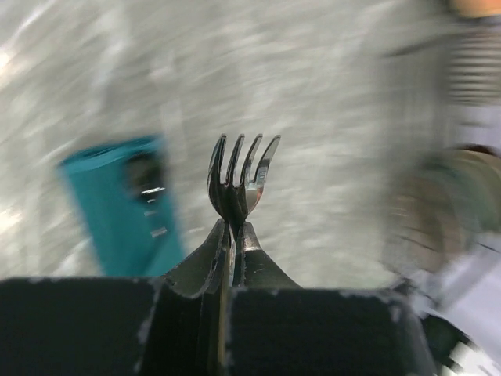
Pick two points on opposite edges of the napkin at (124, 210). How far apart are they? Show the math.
True size ≈ 7.4 cm
Edge pixels: (83, 219), (171, 201)
Size in pixels = √((171 − 83)² + (219 − 201)²) = 90 px
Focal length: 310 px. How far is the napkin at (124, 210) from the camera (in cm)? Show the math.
Depth = focal length × true size / size in pixels = 310 × 7.4 / 90 = 25.5 cm
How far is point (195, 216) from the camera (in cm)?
32.2
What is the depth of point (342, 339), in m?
0.030
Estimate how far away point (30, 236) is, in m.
0.246
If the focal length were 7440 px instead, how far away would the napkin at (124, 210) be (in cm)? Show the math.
Depth = focal length × true size / size in pixels = 7440 × 7.4 / 90 = 611.7 cm
